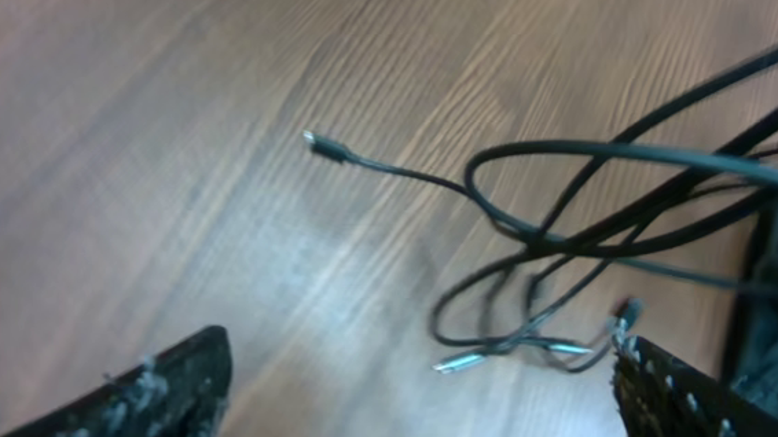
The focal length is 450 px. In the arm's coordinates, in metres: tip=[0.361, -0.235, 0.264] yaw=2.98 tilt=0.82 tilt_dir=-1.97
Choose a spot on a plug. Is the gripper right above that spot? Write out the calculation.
Plug: pixel (316, 143)
Spot straight below the gripper: (343, 348)
Offset right in the image ≈ -0.035 m
Offset up in the image ≈ 0.166 m
Image right, in the arm's axes = (cos(yaw), sin(yaw)) = (cos(2.98), sin(2.98)) = (-0.987, 0.161)
Image up, in the arm's axes = (-sin(yaw), cos(yaw)) = (-0.161, -0.987)
Move = offset right · image right + offset up · image up = -0.035 · (-0.987, 0.161) + 0.166 · (-0.161, -0.987) = (0.008, -0.169) m
Target = tip + move = (0.361, -0.235) + (0.008, -0.169) = (0.369, -0.404) m
Distance to move = √(0.008² + (-0.169)²) = 0.169 m
Lined up (within 0.02 m)? 0.169 ≥ 0.02, so no
